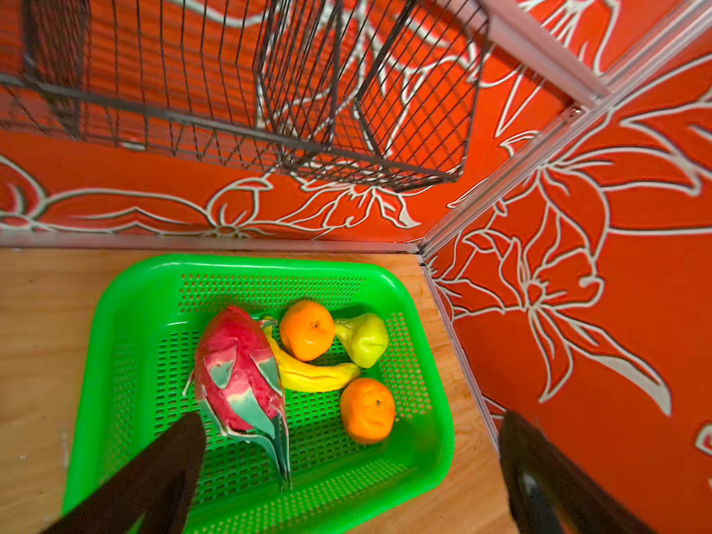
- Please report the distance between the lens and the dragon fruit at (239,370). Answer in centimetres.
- 29.9 cm
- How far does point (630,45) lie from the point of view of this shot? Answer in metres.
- 0.402 m
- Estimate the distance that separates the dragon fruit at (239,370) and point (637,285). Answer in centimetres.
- 54.5 cm
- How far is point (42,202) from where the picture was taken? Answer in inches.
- 12.3 in
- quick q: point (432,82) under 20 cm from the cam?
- No
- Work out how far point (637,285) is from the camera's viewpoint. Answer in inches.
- 17.5 in
